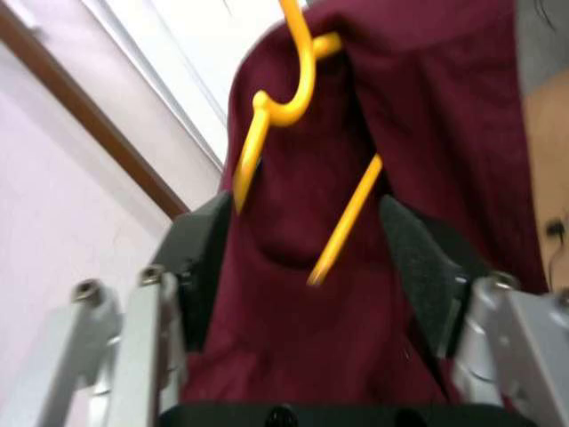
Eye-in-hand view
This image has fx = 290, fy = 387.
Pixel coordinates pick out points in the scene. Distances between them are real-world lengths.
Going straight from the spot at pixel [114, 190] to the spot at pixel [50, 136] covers 6 inches.
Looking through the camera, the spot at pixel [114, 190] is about 28 inches away.
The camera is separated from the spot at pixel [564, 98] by 46 inches.
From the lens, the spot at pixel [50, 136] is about 24 inches away.
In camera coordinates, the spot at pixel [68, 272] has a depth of 22 inches.
